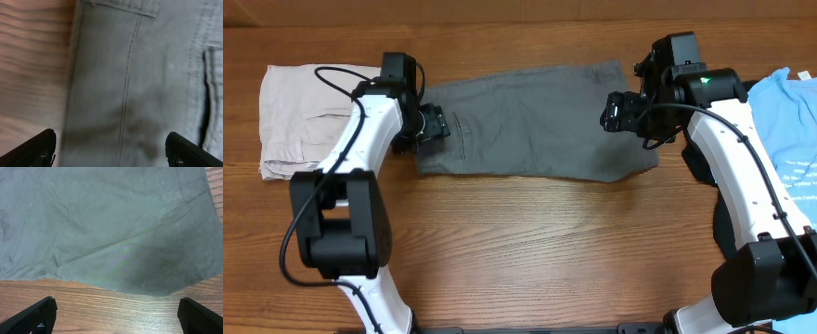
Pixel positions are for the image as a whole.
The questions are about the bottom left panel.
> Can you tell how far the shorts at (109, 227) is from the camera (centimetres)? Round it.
27 centimetres.
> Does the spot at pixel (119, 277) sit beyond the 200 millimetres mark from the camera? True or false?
True.
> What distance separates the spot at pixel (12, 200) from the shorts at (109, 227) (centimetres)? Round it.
23 centimetres.
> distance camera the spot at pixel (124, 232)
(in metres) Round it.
0.26 metres.
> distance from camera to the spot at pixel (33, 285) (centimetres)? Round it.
35 centimetres.
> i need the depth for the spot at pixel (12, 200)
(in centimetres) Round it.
33 centimetres.
